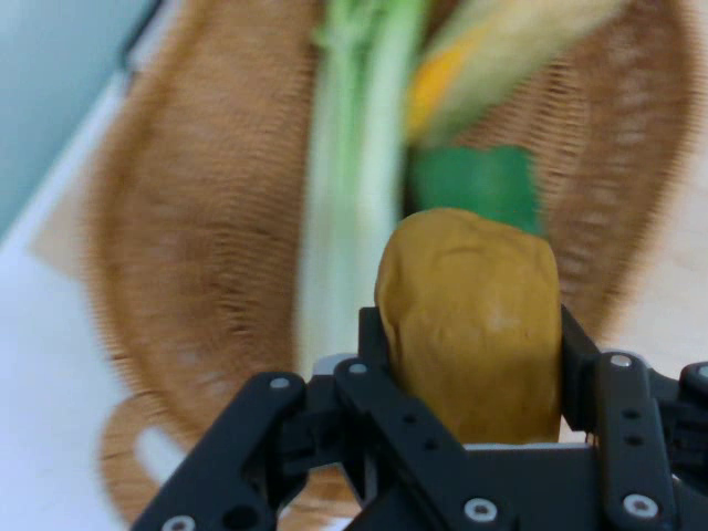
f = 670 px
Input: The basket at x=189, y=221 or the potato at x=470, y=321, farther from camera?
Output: The basket.
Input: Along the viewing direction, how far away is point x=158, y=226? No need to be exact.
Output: ~39 centimeters.
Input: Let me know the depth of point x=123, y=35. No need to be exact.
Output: ~45 centimeters.
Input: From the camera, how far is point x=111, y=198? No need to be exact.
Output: ~38 centimeters.
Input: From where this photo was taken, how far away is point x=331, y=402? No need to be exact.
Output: ~14 centimeters.
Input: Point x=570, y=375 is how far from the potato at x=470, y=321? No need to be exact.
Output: ~3 centimeters.
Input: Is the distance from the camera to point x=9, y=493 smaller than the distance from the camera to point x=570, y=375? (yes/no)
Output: No.
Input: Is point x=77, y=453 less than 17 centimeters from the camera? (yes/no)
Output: No.
